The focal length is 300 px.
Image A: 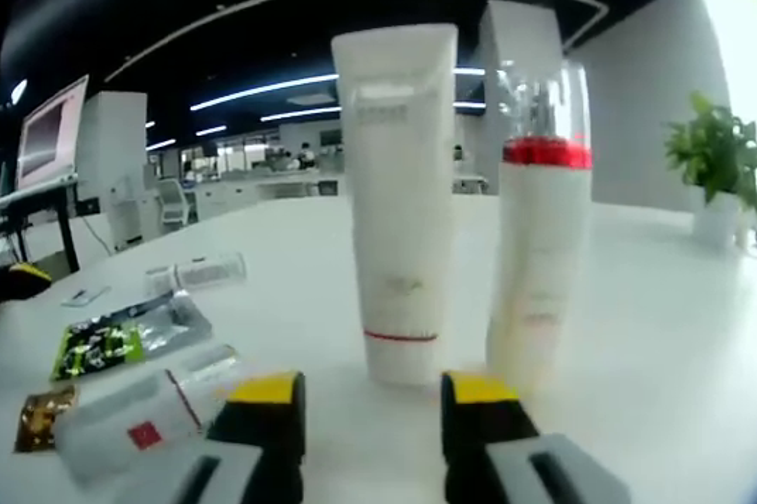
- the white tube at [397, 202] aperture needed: 4.5 cm
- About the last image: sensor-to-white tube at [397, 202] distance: 12.7 cm
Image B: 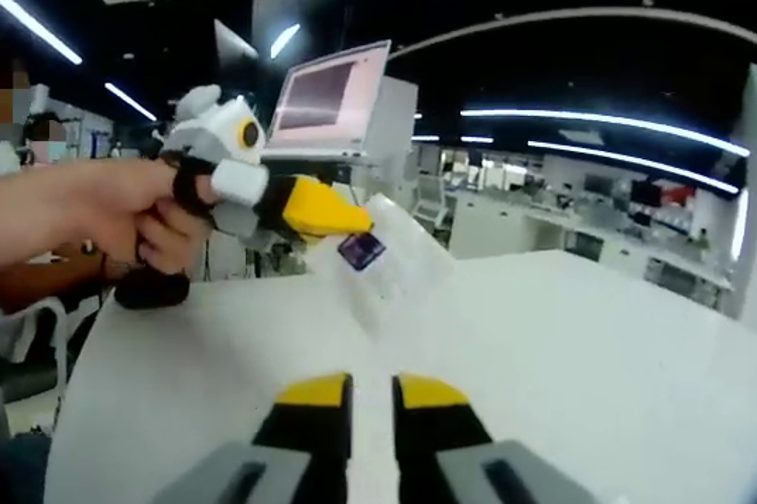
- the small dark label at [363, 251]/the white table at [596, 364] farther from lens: the white table
